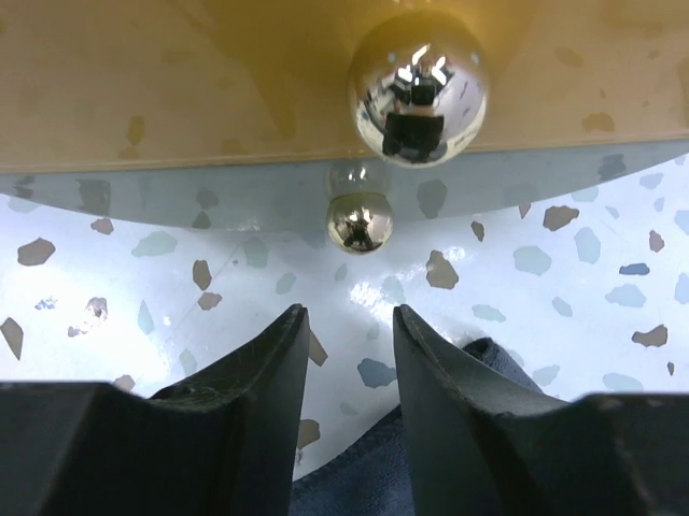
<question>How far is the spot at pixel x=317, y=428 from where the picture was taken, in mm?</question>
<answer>186</answer>
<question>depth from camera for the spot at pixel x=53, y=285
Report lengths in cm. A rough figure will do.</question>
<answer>19</answer>
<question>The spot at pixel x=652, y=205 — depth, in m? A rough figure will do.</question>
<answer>0.22</answer>
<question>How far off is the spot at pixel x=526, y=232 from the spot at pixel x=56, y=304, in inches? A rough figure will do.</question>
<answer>9</answer>
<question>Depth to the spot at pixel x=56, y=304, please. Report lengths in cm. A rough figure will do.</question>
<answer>19</answer>
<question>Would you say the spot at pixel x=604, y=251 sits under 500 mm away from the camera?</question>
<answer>Yes</answer>
